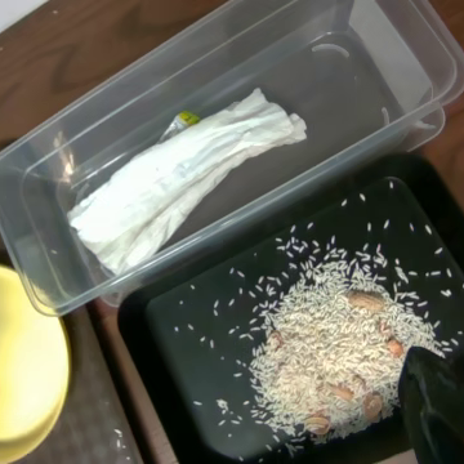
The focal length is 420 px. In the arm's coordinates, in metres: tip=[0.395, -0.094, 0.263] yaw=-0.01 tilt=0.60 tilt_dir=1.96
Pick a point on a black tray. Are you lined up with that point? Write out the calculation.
Black tray: at (184, 371)
Where the gripper would land if lowered straight down: (271, 310)
Offset right in the image ≈ -0.075 m
Offset up in the image ≈ -0.055 m
Image right, in the arm's axes = (cos(yaw), sin(yaw)) = (cos(-0.01), sin(-0.01)) = (1.000, -0.010)
Image up, in the arm's axes = (-sin(yaw), cos(yaw)) = (0.010, 1.000)
Move = offset right * image right + offset up * image up = -0.075 * (1.000, -0.010) + (-0.055) * (0.010, 1.000) = (-0.076, -0.054) m
Goal = tip + move = (0.395, -0.094) + (-0.076, -0.054) = (0.319, -0.148) m
Distance to move = sqrt((-0.076)^2 + (-0.054)^2) = 0.093 m
Lined up (within 0.02 m)? 0.093 >= 0.02, so no
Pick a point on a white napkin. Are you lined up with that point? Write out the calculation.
White napkin: at (128, 218)
Where the gripper would land if lowered straight down: (271, 310)
Offset right in the image ≈ -0.114 m
Offset up in the image ≈ 0.076 m
Image right, in the arm's axes = (cos(yaw), sin(yaw)) = (cos(-0.01), sin(-0.01)) = (1.000, -0.010)
Image up, in the arm's axes = (-sin(yaw), cos(yaw)) = (0.010, 1.000)
Move = offset right * image right + offset up * image up = -0.114 * (1.000, -0.010) + 0.076 * (0.010, 1.000) = (-0.113, 0.077) m
Goal = tip + move = (0.395, -0.094) + (-0.113, 0.077) = (0.282, -0.017) m
Distance to move = sqrt((-0.113)^2 + 0.077^2) = 0.137 m
Lined up (within 0.02 m)? 0.137 >= 0.02, so no
